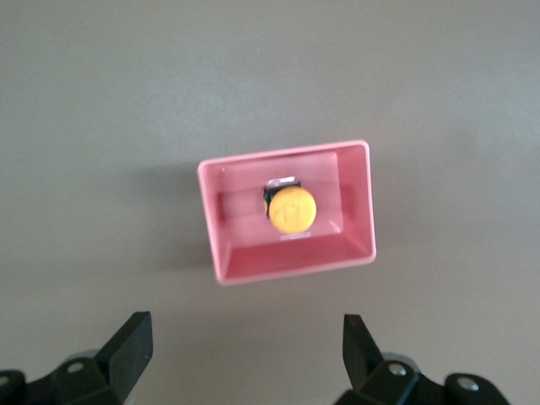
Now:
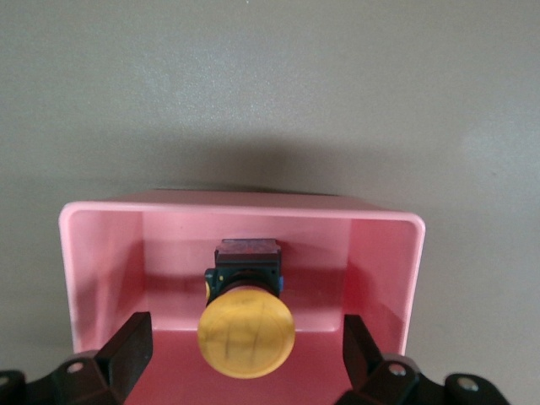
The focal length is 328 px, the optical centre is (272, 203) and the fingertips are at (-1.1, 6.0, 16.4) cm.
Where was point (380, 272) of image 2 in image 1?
[355, 180]
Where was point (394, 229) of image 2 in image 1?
[355, 152]
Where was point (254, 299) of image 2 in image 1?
[293, 190]
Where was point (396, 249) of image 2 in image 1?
[359, 163]
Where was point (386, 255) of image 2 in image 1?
[356, 169]
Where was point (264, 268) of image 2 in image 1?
[293, 184]
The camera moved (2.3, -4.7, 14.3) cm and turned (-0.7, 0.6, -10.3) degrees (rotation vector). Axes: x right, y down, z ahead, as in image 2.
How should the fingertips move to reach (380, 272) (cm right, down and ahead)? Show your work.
Same point in image 1: (355, 180)
Lens distortion: small
Corrected for the turn = (355, 180) rotated by (0.7, -0.6, 10.3) degrees = (355, 191)
Disparity in y = 191 − 272 = -81 px
Pixels from centre = 191 − 203 = -12 px
Depth = (focal length × move down − pixels from centre × move ahead) ÷ disparity = (328 × (-4.7) − (-12) × 14.3) ÷ (-81) = (-1541.6 − (-171.6)) ÷ (-81) = -1370 ÷ (-81) = 16.9 cm
Right of the camera = (x − centre x) × depth ÷ focal length = (380 − 272) × 16.9 ÷ 328 = 5.6 cm
Down from the camera = (y − centre y) × depth ÷ focal length = (272 − 203) × 16.9 ÷ 328 = 3.6 cm
Offset = (right, down, depth) − fingertips = (5.6, 3.6, 16.9) − (-1.1, 6.0, 16.4) = (6.7, -2.4, 0.5) cm
Would closing now pinch that exact spot? no
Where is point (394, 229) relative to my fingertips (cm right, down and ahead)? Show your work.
Same point in image 1: (355, 152)
Lens distortion: small
Corrected for the turn = (355, 152) rotated by (0.7, -0.6, 10.3) degrees = (360, 163)
Disparity in y = 163 − 229 = -66 px
Pixels from centre = 163 − 203 = -40 px
Depth = (focal length × move down − pixels from centre × move ahead) ÷ disparity = (328 × (-4.7) − (-40) × 14.3) ÷ (-66) = (-1541.6 − (-572)) ÷ (-66) = -969.6 ÷ (-66) = 14.7 cm
Right of the camera = (x − centre x) × depth ÷ focal length = (394 − 272) × 14.7 ÷ 328 = 5.5 cm
Down from the camera = (y − centre y) × depth ÷ focal length = (229 − 203) × 14.7 ÷ 328 = 1.2 cm
Offset = (right, down, depth) − fingertips = (5.5, 1.2, 14.7) − (-1.1, 6.0, 16.4) = (6.6, -4.8, -1.7) cm
Would closing now pinch that exact spot? no
